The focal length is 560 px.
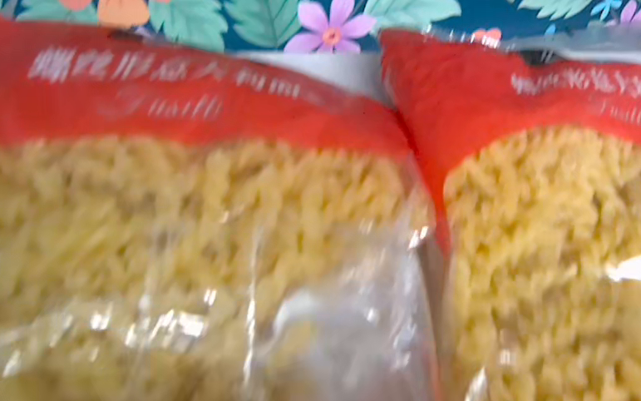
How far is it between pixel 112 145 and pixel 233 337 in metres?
0.063

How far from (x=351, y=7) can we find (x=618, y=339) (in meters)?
0.290

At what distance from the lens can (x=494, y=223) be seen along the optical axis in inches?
6.68

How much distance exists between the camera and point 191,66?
0.191m

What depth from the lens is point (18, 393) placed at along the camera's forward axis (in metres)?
0.135

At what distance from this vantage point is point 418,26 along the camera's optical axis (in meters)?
0.409

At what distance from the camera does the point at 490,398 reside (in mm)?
142

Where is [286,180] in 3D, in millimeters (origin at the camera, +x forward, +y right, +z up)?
(169, -8, 6)

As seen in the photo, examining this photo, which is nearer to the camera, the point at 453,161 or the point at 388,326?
the point at 388,326

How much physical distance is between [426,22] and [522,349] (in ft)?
1.015

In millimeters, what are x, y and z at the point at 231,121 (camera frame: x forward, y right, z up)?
(178, -25, 22)

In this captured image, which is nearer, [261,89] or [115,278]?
[115,278]

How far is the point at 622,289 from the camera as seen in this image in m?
0.157

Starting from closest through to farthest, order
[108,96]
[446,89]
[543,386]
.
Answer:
1. [543,386]
2. [108,96]
3. [446,89]

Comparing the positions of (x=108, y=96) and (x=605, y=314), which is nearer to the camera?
(x=605, y=314)

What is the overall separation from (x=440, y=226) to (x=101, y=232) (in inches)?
3.65

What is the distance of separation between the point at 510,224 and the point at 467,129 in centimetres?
3.8

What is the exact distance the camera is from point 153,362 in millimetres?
140

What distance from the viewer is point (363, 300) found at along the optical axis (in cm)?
15.4

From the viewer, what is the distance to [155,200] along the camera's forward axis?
6.37 inches

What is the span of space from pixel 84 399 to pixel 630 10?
513 millimetres

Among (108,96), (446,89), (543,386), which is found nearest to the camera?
(543,386)

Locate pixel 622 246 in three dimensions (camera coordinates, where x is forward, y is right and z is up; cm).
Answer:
(16.5, 9.8, -1.4)
